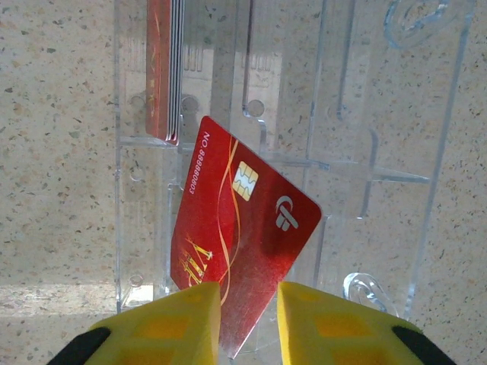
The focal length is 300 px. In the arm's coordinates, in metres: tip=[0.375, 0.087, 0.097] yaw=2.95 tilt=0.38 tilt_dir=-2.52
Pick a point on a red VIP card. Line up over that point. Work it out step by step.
Red VIP card: at (246, 223)
Spot straight below the gripper: (237, 274)
Offset right in the image ≈ 0.002 m
Offset up in the image ≈ 0.019 m
Image right, in the arm's axes = (cos(yaw), sin(yaw)) = (cos(2.95), sin(2.95)) = (-0.982, 0.190)
Image up, in the arm's axes = (-sin(yaw), cos(yaw)) = (-0.190, -0.982)
Move = offset right × image right + offset up × image up = 0.002 × (-0.982, 0.190) + 0.019 × (-0.190, -0.982) = (-0.006, -0.018) m
Target = tip + move = (0.375, 0.087) + (-0.006, -0.018) = (0.369, 0.069) m
Length of the move = √((-0.006)² + (-0.018)²) = 0.019 m
Already lined up (within 0.02 m)? 0.019 < 0.02, so yes
